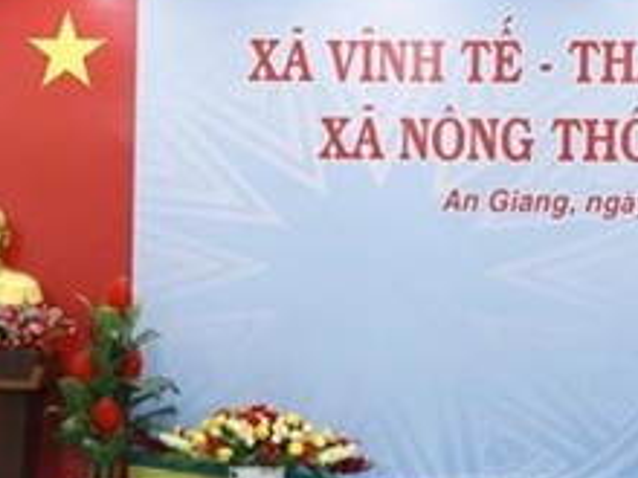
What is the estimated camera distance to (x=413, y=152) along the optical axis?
1027cm

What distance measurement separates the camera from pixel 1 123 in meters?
10.4

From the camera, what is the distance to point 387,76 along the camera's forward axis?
10.3 meters

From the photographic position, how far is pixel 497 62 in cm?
1025

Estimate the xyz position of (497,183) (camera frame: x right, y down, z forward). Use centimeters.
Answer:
(86, -27, 1024)

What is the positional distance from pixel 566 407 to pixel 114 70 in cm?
275

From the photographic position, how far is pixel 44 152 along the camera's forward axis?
409 inches

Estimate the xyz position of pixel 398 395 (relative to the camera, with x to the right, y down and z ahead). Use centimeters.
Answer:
(38, 76, 1019)

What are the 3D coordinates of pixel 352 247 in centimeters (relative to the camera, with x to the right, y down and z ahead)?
(16, 4, 1027)

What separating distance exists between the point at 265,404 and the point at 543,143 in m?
1.85

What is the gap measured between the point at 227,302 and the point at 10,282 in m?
1.06

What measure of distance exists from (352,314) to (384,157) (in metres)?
0.78

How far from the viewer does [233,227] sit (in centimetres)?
1033

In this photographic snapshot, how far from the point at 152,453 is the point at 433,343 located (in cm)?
147

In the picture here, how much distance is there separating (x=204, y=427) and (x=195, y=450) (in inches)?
5.5

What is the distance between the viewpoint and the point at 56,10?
10.4 metres

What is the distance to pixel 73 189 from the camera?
10.4 m

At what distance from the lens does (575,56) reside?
1023 centimetres
